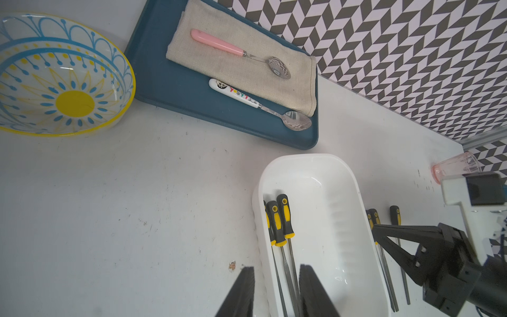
Where is the blue tray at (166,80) relative to my fingertips, in my own frame in centimeters?
Left: 15.3 centimeters, up: 7.6 centimeters, forward: 24.2 centimeters
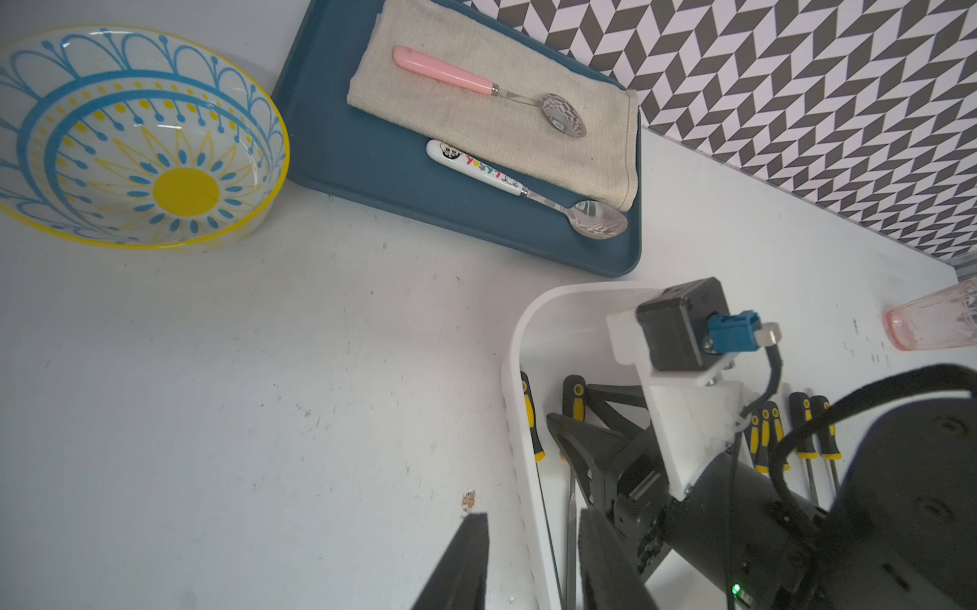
Where is the blue tray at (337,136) relative to my fingertips, in my own frame in centimeters?
Left: 14.0 centimeters, up: 8.9 centimeters, forward: 25.1 centimeters
